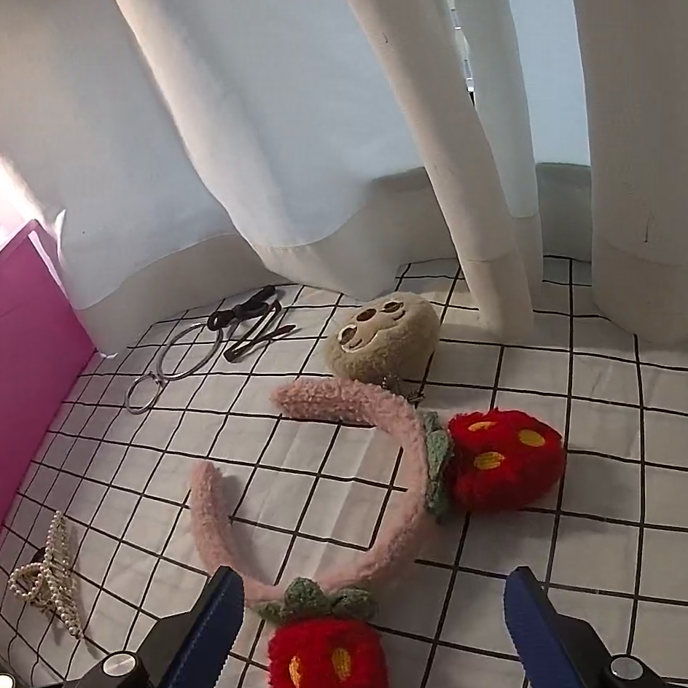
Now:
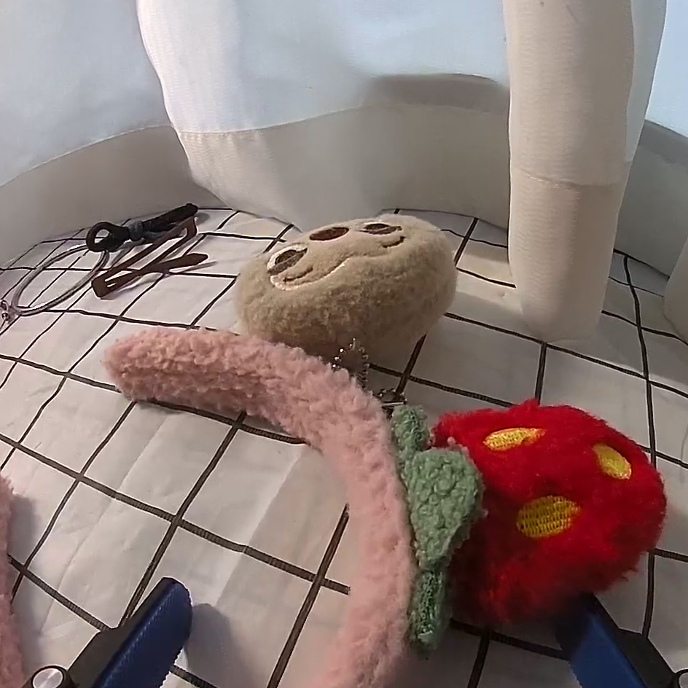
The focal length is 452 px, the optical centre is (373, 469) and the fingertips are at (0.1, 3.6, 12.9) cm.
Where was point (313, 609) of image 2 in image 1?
[389, 500]
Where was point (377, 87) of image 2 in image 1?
[374, 186]
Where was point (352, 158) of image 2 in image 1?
[370, 242]
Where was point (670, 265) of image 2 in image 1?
[592, 265]
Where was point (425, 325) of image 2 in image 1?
[426, 354]
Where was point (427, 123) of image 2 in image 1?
[413, 203]
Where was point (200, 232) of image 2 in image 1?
[283, 306]
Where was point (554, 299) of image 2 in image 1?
[499, 319]
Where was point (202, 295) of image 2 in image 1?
[300, 352]
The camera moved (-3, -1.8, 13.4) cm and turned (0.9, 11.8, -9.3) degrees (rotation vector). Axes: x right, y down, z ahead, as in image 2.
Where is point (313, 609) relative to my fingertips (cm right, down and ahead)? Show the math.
In image 1: (389, 500)
Lens distortion: small
With the camera's turn undone = (389, 500) rotated by (-0.9, -11.8, 9.3) degrees = (290, 502)
Shift in y = 502 - 609 = -107 px
Pixels from centre = 502 - 469 = 33 px
Depth = (focal length · move down - pixels from centre · move ahead) / shift = (452 · (-1.8) - 33 · 13.4) / (-107) = (-813.6 - 442.2) / (-107) = -1255.8 / (-107) = 11.7 cm
Right of the camera = (x - centre x) · depth / focal length = (313 - 373) · 11.7 / 452 = -1.6 cm
Down from the camera = (y - centre y) · depth / focal length = (609 - 469) · 11.7 / 452 = 3.6 cm
From the fingertips = (right, down, depth) - fingertips = (-1.6, 3.6, 11.7) - (0.1, 3.6, 12.9) = (-1.7, 0.0, -1.2) cm
Would the fingertips close on that exact spot? yes
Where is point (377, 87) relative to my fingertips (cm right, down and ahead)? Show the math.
In image 1: (374, 186)
Lens distortion: too large to triangulate
Depth ≈ 17.4 cm
Right of the camera ≈ 0.2 cm
Down from the camera ≈ -20.2 cm
From the fingertips = (right, down, depth) - fingertips = (0.2, -20.2, 17.4) - (0.1, 3.6, 12.9) = (0.1, -23.8, 4.5) cm
Would the fingertips close on that exact spot? no
